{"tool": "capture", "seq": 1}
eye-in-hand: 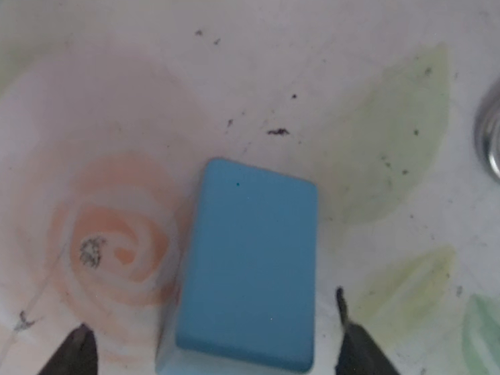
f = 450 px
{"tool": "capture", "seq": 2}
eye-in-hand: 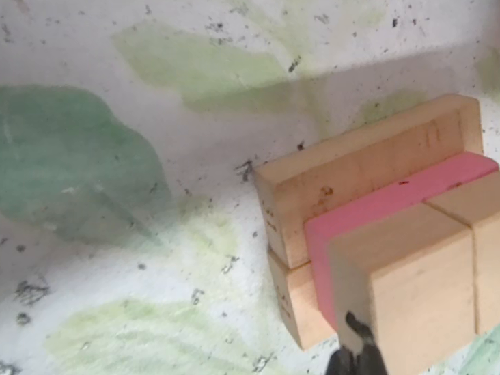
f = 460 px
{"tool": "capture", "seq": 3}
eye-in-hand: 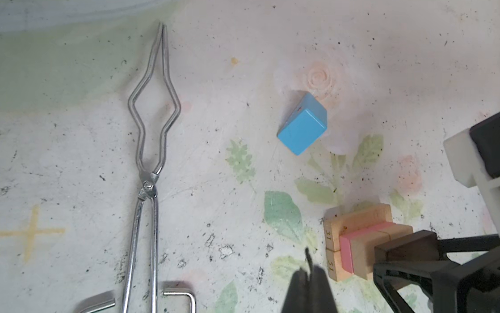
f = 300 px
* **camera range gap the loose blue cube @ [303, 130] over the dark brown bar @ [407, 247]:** 1.6 inches
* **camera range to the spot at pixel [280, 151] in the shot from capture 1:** 4.4 inches
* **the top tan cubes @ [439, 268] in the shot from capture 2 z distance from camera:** 4.0 inches
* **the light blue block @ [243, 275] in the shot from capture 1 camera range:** 3.9 inches
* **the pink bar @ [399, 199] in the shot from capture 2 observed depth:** 4.8 inches
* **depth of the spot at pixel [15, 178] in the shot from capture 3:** 9.0 inches
